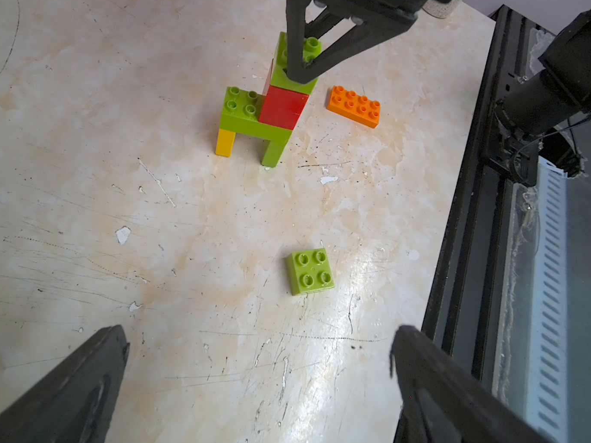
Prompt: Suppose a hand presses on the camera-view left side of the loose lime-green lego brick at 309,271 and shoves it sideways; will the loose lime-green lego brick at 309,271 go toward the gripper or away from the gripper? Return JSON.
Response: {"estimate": "away from the gripper"}

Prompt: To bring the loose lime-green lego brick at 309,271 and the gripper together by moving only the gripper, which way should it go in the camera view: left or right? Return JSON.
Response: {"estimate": "right"}

